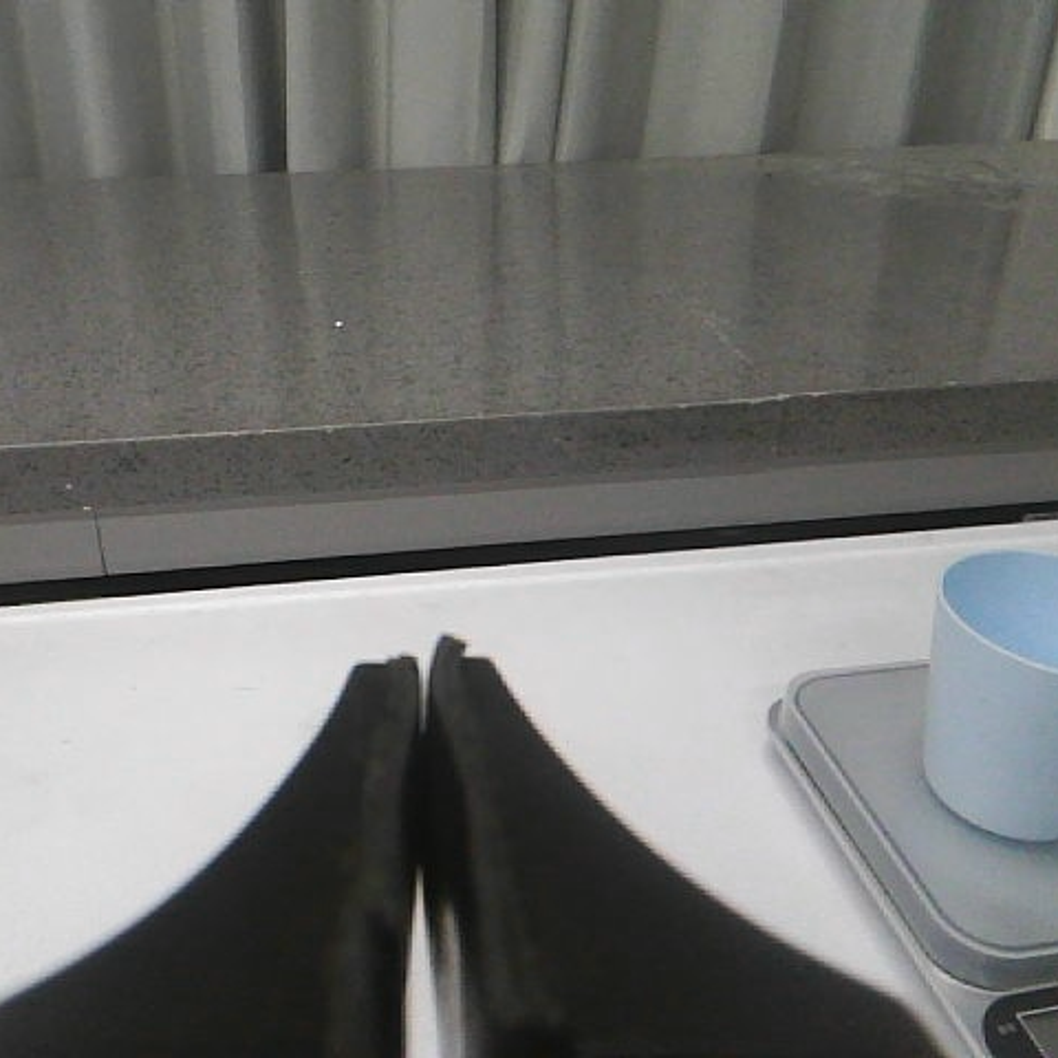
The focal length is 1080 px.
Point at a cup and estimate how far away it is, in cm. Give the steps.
Position in the image: (1023, 732)
Edge pixels: (1023, 552), (1023, 838)
Apparent size = 838 - 552 = 286 px
True size ~ 10.0 cm
Depth = focal length * true size / apparent size = 1080 * 10.0 / 286 = 37.8 cm
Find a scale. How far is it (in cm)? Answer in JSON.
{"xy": [1008, 926], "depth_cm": 35.5}
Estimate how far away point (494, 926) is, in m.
0.072
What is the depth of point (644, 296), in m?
0.742
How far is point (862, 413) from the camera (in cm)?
60.1
